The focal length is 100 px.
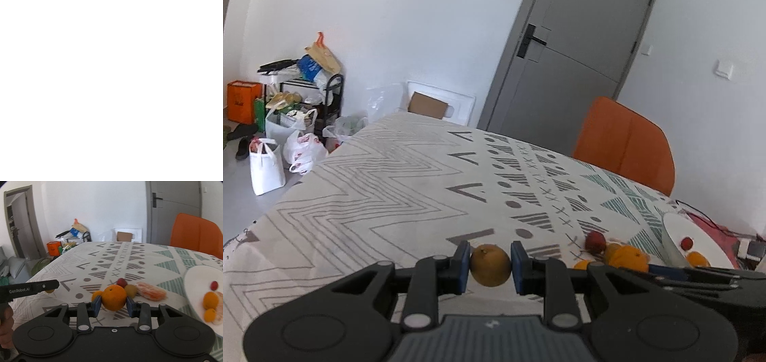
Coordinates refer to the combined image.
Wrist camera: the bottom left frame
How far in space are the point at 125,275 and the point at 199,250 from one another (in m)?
0.62

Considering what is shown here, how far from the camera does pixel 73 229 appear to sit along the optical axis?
63.48 inches

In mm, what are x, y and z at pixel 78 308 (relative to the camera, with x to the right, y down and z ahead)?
(-30, 30, 80)

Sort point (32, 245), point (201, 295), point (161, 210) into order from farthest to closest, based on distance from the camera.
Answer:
point (32, 245) > point (161, 210) > point (201, 295)

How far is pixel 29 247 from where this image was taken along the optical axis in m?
2.02

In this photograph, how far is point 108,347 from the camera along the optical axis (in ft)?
0.14

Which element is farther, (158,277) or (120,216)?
(120,216)

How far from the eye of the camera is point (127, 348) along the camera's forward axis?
41 millimetres

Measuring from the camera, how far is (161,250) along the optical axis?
13.91 inches

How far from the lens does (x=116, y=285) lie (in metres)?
0.14

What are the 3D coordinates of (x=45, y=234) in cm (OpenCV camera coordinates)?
(-168.6, -95.2, 200.7)

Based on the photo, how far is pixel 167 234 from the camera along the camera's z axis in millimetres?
1338

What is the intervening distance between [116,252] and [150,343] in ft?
1.13

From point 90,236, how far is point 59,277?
1.68m

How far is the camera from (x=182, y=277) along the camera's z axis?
22.3 centimetres

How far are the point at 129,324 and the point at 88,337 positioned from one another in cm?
12.0

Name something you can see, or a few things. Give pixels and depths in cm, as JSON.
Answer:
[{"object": "orange", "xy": [113, 297], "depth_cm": 12.2}]

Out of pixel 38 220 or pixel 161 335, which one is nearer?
pixel 161 335
